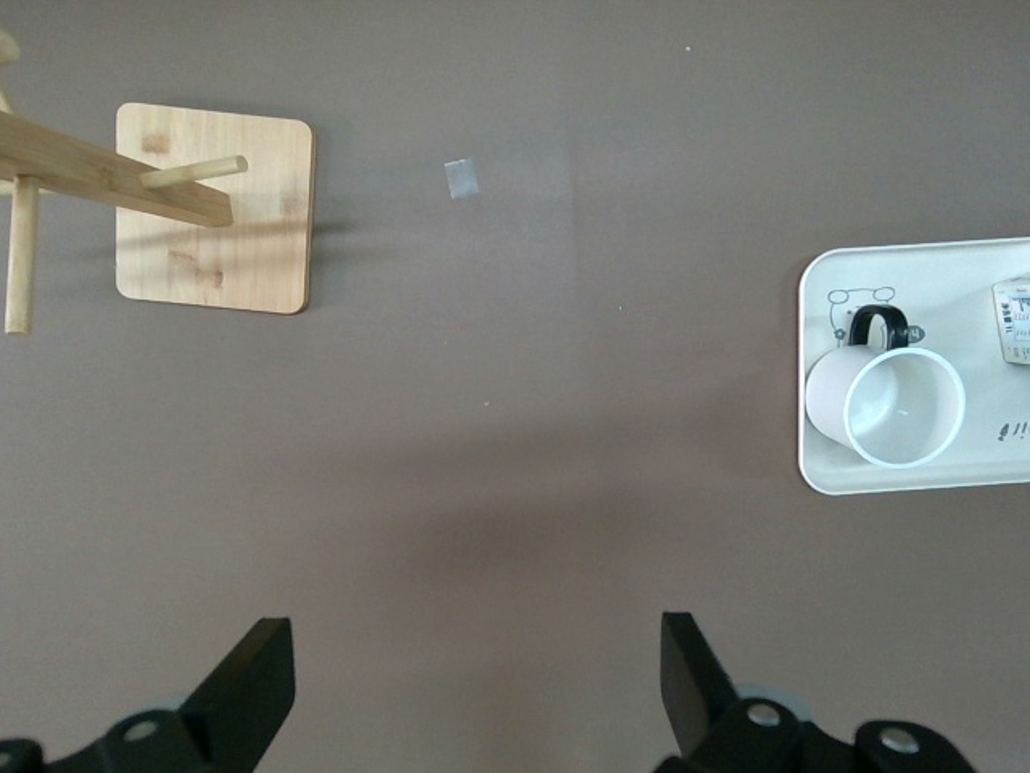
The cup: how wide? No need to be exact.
0.11 m
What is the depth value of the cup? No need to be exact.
0.56 m
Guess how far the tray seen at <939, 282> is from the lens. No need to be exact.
0.54 m
